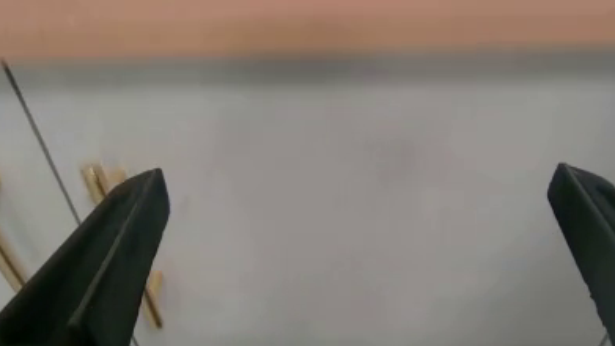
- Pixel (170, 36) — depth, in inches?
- about 9.3 in
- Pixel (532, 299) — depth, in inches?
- about 15.4 in
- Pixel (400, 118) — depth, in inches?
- about 10.9 in
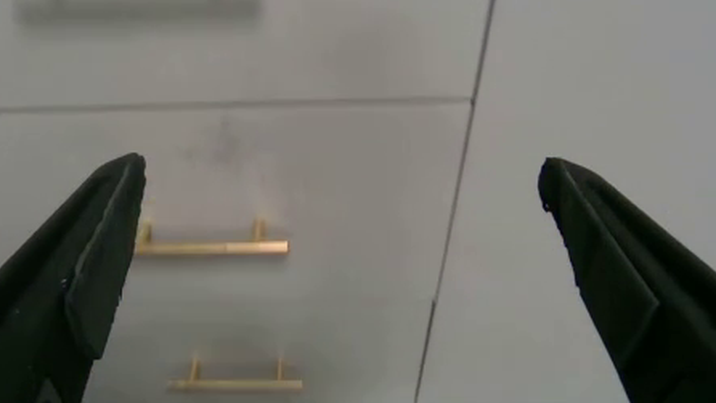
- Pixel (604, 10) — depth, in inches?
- about 13.6 in
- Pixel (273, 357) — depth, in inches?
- about 24.6 in
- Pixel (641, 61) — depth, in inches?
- about 14.9 in
